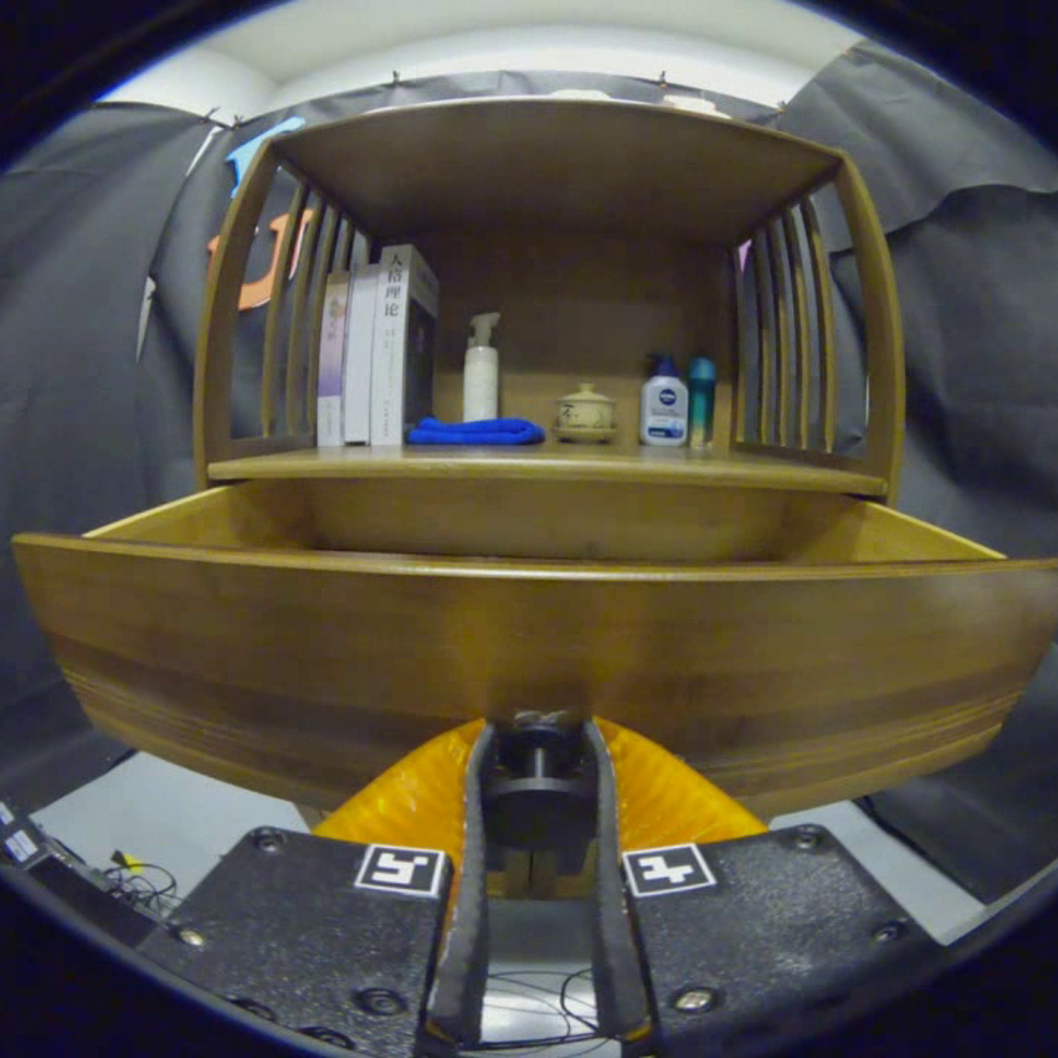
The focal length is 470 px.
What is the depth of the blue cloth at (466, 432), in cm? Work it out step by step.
Physical size: about 14.9 cm
Endpoints: (409, 432), (545, 432)
Apparent size = 545 - 409 = 136 px
Depth = focal length * physical size / apparent size = 470 * 14.9 / 136 = 51.5 cm
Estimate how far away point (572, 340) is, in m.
0.597
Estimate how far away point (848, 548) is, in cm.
30.2
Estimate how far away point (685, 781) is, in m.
0.099
